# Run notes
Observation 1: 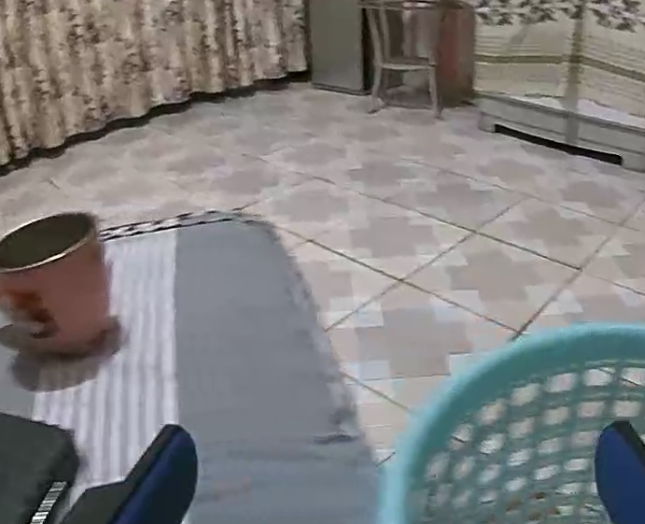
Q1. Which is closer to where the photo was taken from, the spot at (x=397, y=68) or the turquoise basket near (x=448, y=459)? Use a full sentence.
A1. Between the spot at (x=397, y=68) and the turquoise basket near (x=448, y=459), the one that comes first in depth is the turquoise basket near (x=448, y=459).

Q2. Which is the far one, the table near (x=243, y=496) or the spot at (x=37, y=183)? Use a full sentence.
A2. For the table near (x=243, y=496) versus the spot at (x=37, y=183), the deeper object is the spot at (x=37, y=183).

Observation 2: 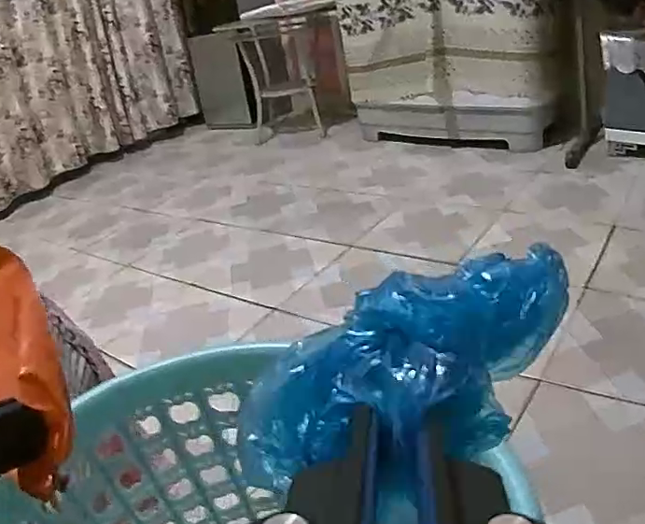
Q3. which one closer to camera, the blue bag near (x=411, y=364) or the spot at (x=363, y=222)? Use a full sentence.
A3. Comparing the blue bag near (x=411, y=364) with the spot at (x=363, y=222), the nearer to the camera is the blue bag near (x=411, y=364).

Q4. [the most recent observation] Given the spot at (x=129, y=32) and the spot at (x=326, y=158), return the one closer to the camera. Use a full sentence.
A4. Depth-wise, of the spot at (x=129, y=32) and the spot at (x=326, y=158), the nearer is the spot at (x=326, y=158).

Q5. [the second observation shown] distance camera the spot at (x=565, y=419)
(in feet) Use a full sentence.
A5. The camera sees the spot at (x=565, y=419) at a depth of 3 feet.

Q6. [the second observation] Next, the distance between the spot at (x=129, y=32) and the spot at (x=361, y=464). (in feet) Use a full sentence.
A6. Measured in 3D, the distance from the spot at (x=129, y=32) to the spot at (x=361, y=464) is 10 feet.

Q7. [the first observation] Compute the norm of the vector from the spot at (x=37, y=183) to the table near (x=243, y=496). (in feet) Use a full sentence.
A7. The actual distance between the spot at (x=37, y=183) and the table near (x=243, y=496) is close to 7 feet.

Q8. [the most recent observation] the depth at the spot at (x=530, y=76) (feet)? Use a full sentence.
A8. The distance from the camera to the spot at (x=530, y=76) is 6 feet.

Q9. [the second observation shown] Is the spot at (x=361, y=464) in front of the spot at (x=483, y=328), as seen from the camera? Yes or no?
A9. yes

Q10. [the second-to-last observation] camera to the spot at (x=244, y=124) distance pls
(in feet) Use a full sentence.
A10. From where the picture was taken, the spot at (x=244, y=124) is about 8 feet away.

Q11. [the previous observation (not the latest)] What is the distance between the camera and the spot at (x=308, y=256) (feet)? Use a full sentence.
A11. The photo places the spot at (x=308, y=256) at a depth of 5 feet.

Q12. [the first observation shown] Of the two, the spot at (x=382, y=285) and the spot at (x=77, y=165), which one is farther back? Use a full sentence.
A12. Of the spot at (x=382, y=285) and the spot at (x=77, y=165), the one with the larger depth is the spot at (x=77, y=165).

